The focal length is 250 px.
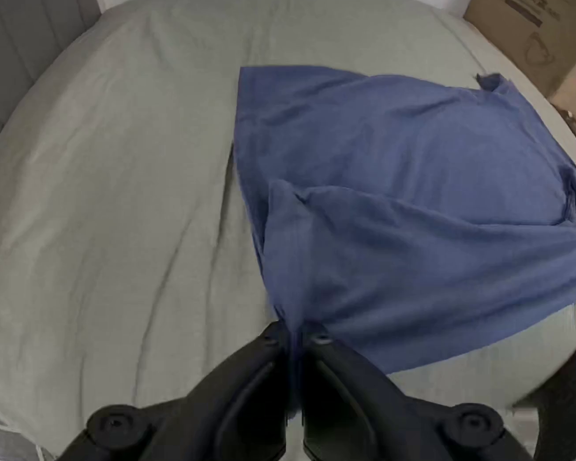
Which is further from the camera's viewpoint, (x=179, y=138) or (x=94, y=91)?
(x=94, y=91)

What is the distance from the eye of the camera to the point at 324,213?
0.210 meters

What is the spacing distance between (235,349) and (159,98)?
302 millimetres

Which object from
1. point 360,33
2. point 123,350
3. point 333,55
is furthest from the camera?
point 360,33

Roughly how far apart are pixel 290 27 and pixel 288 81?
205 millimetres

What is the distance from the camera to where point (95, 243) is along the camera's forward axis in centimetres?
19.1

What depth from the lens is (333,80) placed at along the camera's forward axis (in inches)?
11.33

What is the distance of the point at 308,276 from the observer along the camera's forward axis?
0.190 metres

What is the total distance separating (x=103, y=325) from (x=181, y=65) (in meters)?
0.353

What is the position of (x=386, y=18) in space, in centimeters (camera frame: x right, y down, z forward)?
(24.2, -52.3, 44.1)

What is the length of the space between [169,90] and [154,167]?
13.4 cm

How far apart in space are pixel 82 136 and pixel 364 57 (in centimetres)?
43.4

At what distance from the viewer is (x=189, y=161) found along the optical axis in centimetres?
22.9

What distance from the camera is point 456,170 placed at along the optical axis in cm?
24.1

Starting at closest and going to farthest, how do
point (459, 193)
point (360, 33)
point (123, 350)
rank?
1. point (123, 350)
2. point (459, 193)
3. point (360, 33)

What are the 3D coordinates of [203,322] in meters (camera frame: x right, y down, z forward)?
(-0.063, 0.069, 0.174)

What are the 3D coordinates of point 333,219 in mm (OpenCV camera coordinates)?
(38, -9, 208)

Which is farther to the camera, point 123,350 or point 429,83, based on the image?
point 429,83

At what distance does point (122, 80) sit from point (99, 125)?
0.105 metres

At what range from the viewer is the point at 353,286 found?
0.618ft

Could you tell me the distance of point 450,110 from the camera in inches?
11.17

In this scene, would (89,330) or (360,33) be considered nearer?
(89,330)

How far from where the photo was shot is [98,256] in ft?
0.610
